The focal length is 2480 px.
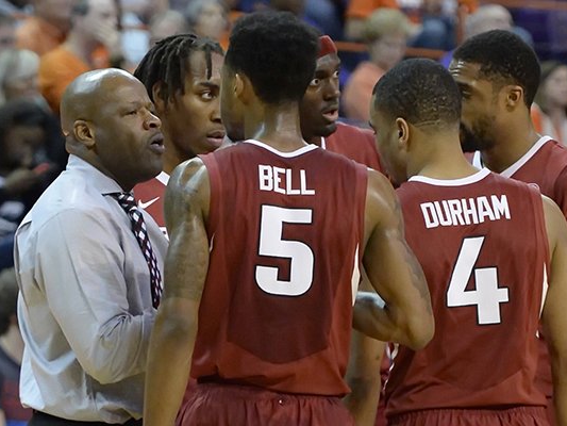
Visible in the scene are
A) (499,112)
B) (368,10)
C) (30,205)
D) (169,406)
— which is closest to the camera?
(169,406)

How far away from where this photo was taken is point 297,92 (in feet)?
23.0

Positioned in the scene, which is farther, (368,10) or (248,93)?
(368,10)

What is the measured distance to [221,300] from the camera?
22.4 feet

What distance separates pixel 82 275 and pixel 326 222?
800 mm

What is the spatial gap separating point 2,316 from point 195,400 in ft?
17.0

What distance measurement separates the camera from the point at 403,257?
22.6 feet

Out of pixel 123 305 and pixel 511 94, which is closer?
pixel 123 305

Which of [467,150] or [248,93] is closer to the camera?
[248,93]

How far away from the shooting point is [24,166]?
14773 millimetres

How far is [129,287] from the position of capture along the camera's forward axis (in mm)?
7539

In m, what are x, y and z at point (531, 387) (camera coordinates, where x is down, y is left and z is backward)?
(0.54, -0.77, -7.68)

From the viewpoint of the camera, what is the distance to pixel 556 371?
306 inches

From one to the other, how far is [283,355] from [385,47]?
12200 mm

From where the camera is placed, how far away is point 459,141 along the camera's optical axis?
305 inches

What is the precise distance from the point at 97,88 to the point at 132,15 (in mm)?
11360

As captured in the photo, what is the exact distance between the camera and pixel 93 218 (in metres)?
7.35

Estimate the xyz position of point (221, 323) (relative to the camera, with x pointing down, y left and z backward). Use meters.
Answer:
(0.30, 0.17, -6.85)

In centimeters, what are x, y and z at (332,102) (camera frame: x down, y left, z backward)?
(-41, -18, -932)

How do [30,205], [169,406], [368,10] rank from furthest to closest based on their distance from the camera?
[368,10]
[30,205]
[169,406]

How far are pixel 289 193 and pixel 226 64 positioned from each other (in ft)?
1.65

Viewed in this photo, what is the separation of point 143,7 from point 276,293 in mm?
12343

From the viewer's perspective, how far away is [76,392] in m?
7.38
